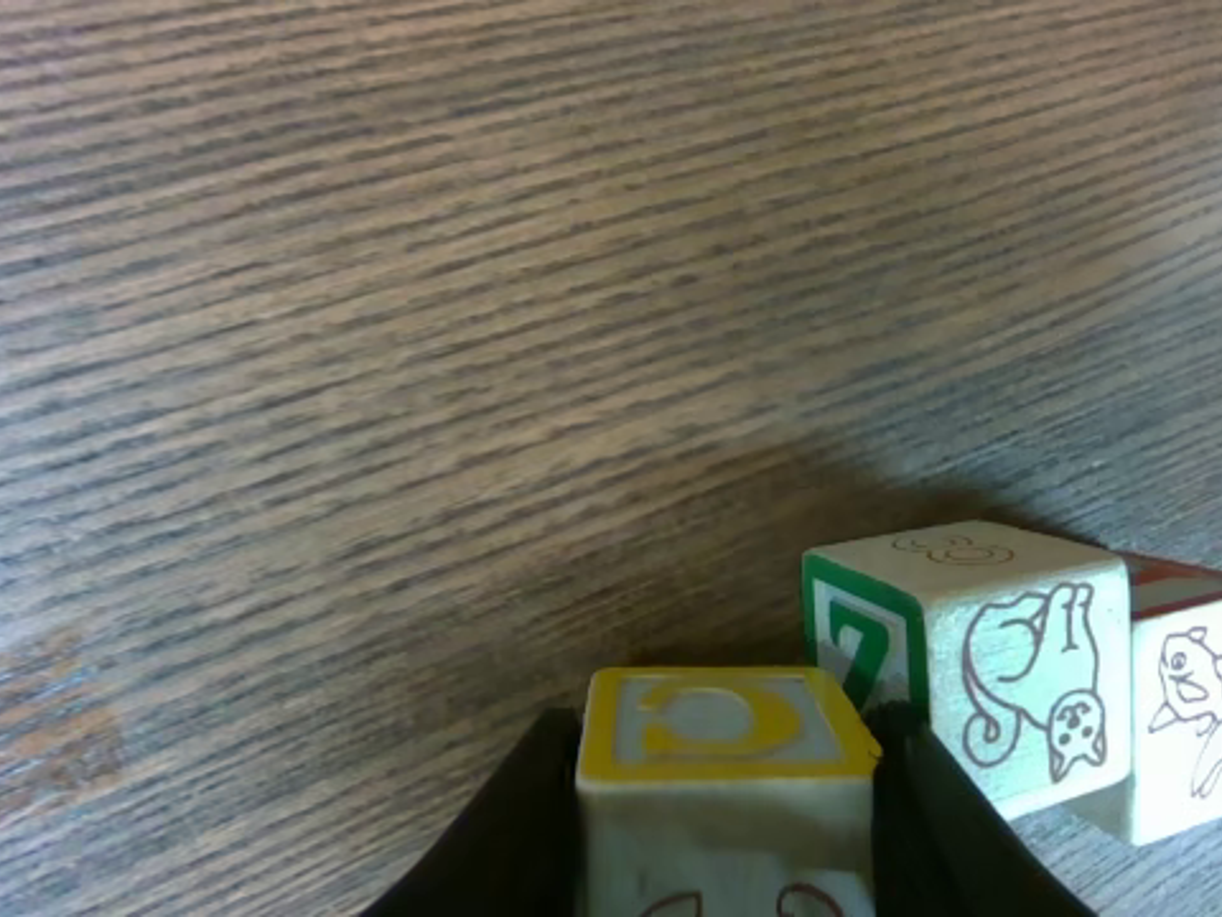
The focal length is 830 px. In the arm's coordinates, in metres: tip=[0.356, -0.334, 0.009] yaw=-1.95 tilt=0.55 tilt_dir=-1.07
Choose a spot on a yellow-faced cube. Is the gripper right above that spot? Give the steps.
Yellow-faced cube: at (724, 775)
Spot straight below the gripper: (728, 753)
Offset right in the image ≈ -0.008 m
Offset up in the image ≈ 0.006 m (measured in the arm's xy plane; from this camera angle, the point appears below the landing spot)
Image right, in the arm's axes = (cos(yaw), sin(yaw)) = (cos(-1.95), sin(-1.95)) = (-0.370, -0.929)
Image up, in the arm's axes = (-sin(yaw), cos(yaw)) = (0.929, -0.370)
Move = offset right × image right + offset up × image up = -0.008 × (-0.370, -0.929) + 0.006 × (0.929, -0.370) = (0.009, 0.005) m
New position = tip + move = (0.356, -0.334) + (0.009, 0.005) = (0.365, -0.329) m
Distance to move = √(0.009² + 0.005²) = 0.010 m
Lined up (within 0.02 m)? 0.010 < 0.02, so yes
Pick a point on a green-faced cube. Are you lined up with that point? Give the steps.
Green-faced cube: at (968, 612)
Spot straight below the gripper: (728, 753)
Offset right in the image ≈ 0.024 m
Offset up in the image ≈ 0.017 m
Image right, in the arm's axes = (cos(yaw), sin(yaw)) = (cos(-1.95), sin(-1.95)) = (-0.370, -0.929)
Image up, in the arm's axes = (-sin(yaw), cos(yaw)) = (0.929, -0.370)
Move = offset right × image right + offset up × image up = 0.024 × (-0.370, -0.929) + 0.017 × (0.929, -0.370) = (0.007, -0.029) m
New position = tip + move = (0.356, -0.334) + (0.007, -0.029) = (0.363, -0.363) m
Distance to move = √(0.007² + (-0.029)²) = 0.030 m
Lined up (within 0.02 m)? 0.030 ≥ 0.02, so no
